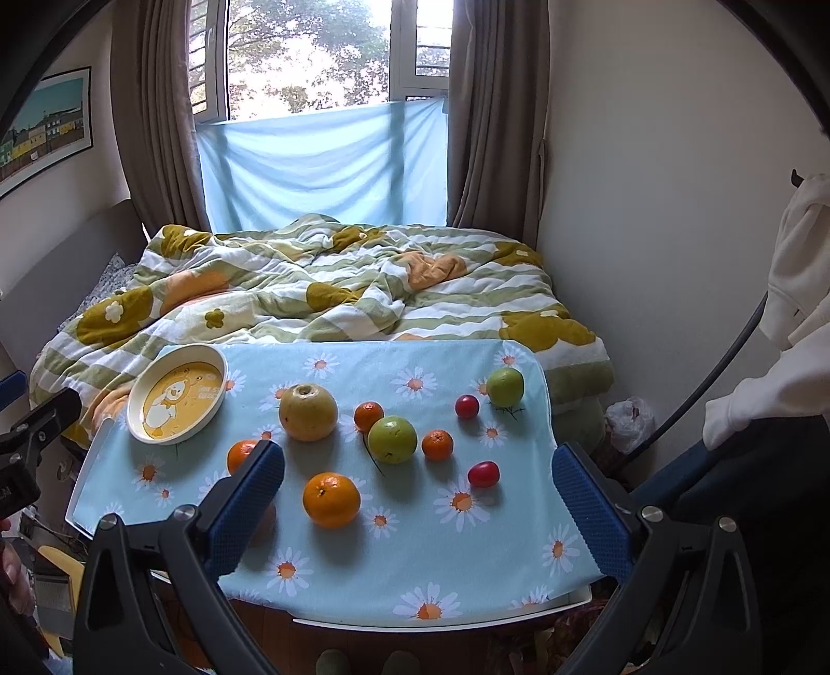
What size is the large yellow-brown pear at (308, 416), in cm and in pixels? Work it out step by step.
Physical size ≈ 7.0 cm
Opposite edges: (308, 383), (308, 442)
Apparent size = 442 − 383 = 59 px
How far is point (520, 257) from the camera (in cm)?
111.9
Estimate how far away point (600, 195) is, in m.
0.812
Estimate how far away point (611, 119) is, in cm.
64.1
